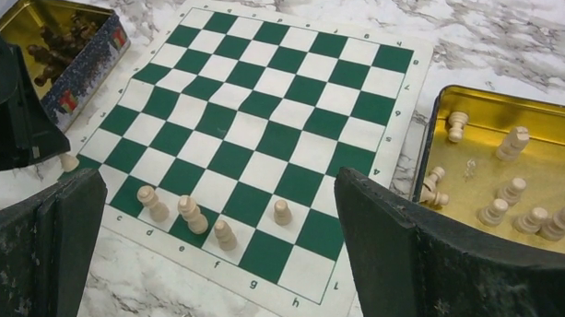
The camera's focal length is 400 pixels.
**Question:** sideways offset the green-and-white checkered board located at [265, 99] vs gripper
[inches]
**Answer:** Right: 1.7 inches.

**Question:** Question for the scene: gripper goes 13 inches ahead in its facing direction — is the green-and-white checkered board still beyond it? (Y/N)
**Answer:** N.

